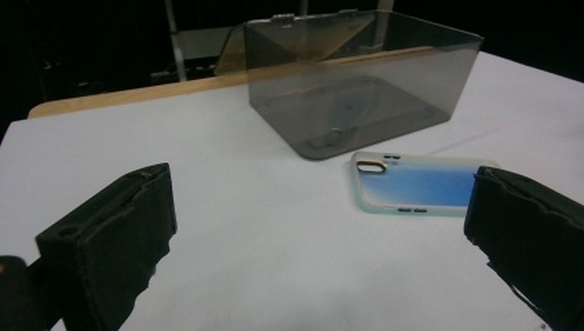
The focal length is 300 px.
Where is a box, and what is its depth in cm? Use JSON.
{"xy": [357, 83], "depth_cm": 26.1}
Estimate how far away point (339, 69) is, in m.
0.244
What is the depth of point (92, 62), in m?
1.551
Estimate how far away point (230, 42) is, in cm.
38.7
